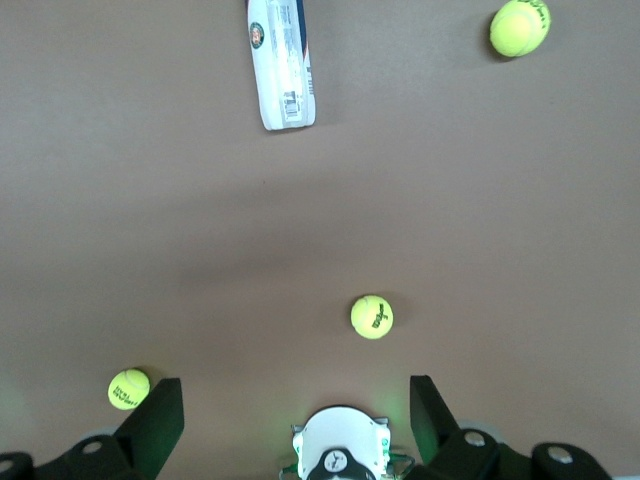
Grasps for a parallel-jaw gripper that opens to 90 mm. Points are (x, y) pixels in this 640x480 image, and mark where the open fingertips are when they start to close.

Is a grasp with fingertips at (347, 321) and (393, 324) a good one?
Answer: Yes

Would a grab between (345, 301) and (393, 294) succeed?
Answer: No

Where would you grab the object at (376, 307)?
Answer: [[345, 318], [398, 311]]

